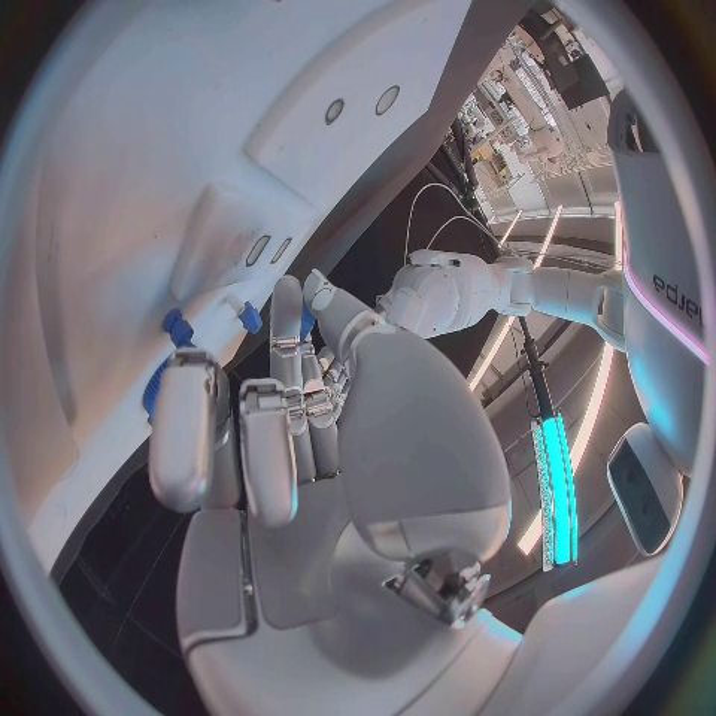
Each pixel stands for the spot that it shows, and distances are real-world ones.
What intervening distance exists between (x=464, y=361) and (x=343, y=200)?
4.306 feet

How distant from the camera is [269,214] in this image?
10.8 cm

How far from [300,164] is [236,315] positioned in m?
0.15

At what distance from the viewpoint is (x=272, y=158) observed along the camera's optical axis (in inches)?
2.78

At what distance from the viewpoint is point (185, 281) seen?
0.08 metres

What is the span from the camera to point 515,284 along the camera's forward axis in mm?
342

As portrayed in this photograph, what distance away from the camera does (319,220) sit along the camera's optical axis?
0.649 feet

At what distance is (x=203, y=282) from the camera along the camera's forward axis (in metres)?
0.09

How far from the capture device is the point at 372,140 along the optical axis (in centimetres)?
13.2

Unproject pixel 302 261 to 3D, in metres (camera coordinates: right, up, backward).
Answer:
(-0.072, 0.113, -0.278)

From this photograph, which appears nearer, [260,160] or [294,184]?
[260,160]

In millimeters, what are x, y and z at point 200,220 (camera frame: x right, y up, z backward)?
(-66, 48, -66)

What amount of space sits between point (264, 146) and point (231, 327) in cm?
18.3

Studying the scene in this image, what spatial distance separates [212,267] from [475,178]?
74.9 centimetres

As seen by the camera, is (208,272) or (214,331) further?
(214,331)

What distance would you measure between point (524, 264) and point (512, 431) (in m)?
2.79

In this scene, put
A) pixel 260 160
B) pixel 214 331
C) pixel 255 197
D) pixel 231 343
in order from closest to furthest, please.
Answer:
pixel 260 160
pixel 255 197
pixel 214 331
pixel 231 343

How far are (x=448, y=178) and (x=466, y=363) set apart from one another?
993 mm

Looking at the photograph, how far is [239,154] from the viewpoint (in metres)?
0.06

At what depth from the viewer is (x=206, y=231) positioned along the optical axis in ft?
0.23

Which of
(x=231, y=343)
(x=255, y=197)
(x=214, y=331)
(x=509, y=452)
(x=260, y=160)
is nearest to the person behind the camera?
(x=260, y=160)

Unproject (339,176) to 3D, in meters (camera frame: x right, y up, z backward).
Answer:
(-0.010, 0.124, -0.146)
